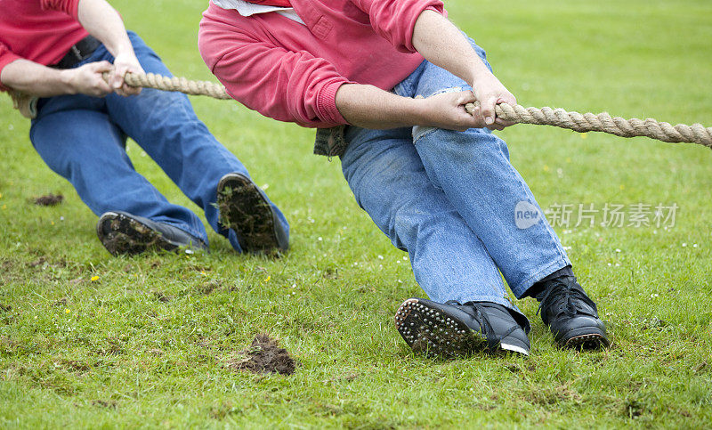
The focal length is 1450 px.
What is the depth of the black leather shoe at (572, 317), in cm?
500.4
